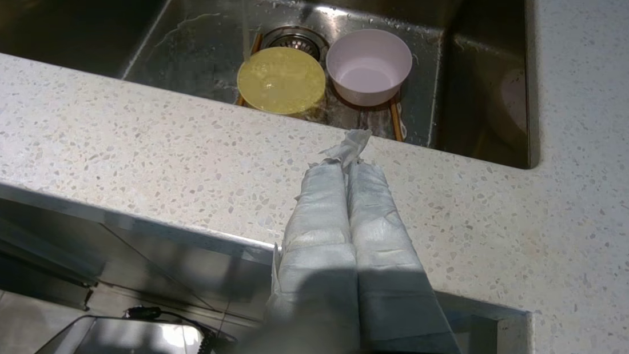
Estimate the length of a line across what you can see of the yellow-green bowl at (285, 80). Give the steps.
Real span ≈ 12.2 cm
Opposite edges: (238, 74), (325, 86)
Apparent span = √((325 - 238)² + (86 - 74)²) = 88 px
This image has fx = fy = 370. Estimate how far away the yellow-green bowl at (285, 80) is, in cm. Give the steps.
Distance from the camera = focal length · real span / apparent span = 370 · 12.2 / 88 = 51.3 cm
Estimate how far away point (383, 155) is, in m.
0.263
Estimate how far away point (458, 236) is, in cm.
23.7
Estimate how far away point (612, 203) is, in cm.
24.9
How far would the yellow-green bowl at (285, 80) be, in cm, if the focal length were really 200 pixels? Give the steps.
Distance from the camera = focal length · real span / apparent span = 200 · 12.2 / 88 = 27.7 cm
